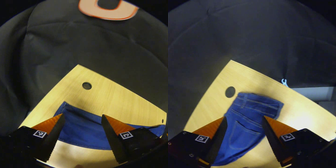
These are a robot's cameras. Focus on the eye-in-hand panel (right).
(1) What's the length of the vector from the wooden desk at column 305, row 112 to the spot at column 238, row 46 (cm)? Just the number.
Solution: 38.1
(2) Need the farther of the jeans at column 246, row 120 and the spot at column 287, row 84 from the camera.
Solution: spot at column 287, row 84
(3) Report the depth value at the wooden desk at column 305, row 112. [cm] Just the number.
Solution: 18.6
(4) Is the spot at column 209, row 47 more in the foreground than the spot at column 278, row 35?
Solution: yep
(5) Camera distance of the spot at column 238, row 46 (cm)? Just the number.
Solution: 30.8
